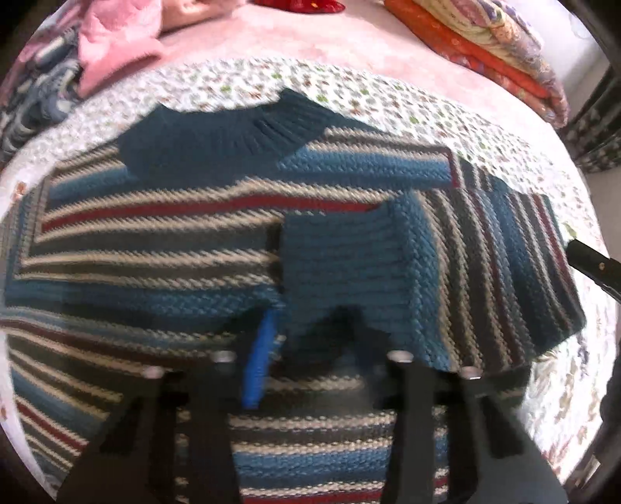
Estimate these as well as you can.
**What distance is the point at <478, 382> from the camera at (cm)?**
5.9 centimetres

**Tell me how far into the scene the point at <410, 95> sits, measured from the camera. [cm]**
22.5 centimetres

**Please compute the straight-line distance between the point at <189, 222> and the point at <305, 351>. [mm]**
101 millimetres

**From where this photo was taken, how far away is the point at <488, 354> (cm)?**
11.2 centimetres

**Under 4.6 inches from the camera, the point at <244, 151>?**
no

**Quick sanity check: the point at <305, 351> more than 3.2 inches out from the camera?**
yes

